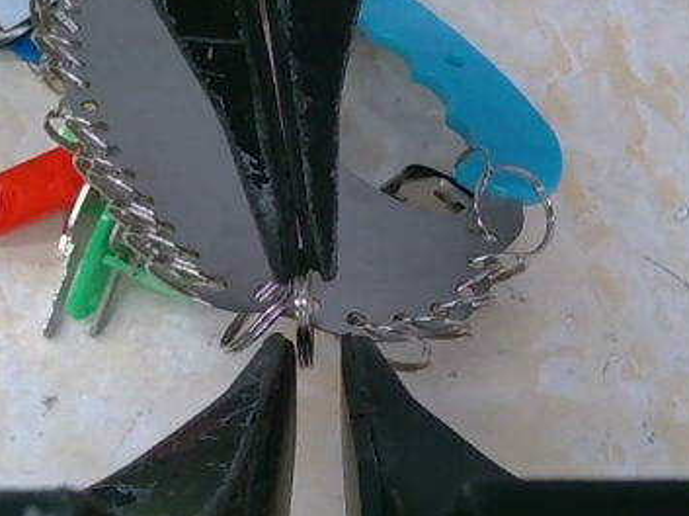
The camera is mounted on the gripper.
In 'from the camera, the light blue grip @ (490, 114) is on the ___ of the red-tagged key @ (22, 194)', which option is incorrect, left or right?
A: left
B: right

A

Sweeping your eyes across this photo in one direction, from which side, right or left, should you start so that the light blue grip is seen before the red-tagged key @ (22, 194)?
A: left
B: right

B

